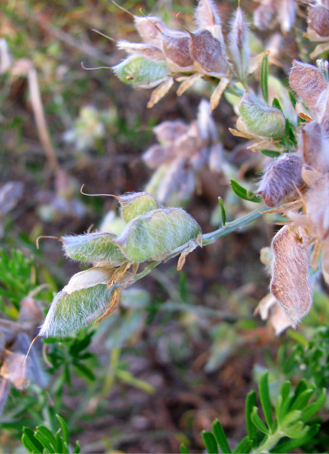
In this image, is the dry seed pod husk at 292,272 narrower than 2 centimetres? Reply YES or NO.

YES.

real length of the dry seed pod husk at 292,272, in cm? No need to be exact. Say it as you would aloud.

Two centimetres.

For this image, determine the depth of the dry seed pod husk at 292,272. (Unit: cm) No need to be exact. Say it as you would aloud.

Ten centimetres.

